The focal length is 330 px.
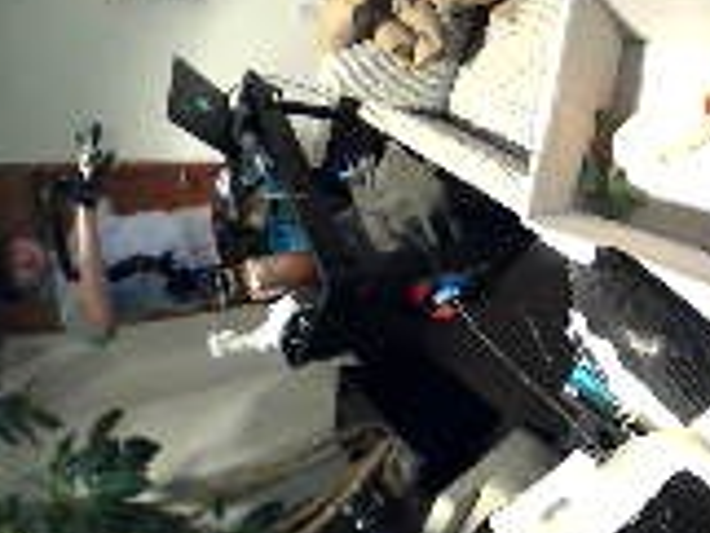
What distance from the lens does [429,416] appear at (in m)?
1.393

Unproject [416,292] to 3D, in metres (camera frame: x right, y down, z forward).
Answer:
(0.233, 0.107, 1.300)

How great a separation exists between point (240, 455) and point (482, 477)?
1423 mm

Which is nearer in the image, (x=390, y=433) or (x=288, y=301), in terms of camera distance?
(x=288, y=301)

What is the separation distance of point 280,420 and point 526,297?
5.586 ft

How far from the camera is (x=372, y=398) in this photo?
1.442 meters

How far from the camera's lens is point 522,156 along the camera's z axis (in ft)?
2.442

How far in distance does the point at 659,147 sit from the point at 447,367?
1507mm

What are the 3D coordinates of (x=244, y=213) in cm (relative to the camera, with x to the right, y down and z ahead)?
(-37.6, -16.5, 114.9)

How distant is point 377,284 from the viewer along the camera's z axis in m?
0.822

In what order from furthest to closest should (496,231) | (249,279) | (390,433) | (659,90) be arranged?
(390,433) > (496,231) > (249,279) > (659,90)

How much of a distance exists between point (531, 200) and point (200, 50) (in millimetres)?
2412

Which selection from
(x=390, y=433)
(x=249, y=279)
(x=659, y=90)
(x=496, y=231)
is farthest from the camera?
(x=390, y=433)

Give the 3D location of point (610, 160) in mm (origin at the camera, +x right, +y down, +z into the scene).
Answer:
(282, -115, 285)

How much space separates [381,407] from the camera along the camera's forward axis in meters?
1.403

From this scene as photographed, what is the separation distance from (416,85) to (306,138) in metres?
1.706

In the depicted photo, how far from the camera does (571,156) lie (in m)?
0.257

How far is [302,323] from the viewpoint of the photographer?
0.830m

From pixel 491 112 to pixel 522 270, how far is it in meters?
0.634

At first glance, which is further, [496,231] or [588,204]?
[496,231]

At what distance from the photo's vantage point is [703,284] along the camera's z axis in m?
0.137

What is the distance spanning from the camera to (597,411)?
0.413 meters

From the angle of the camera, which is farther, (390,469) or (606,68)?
(390,469)
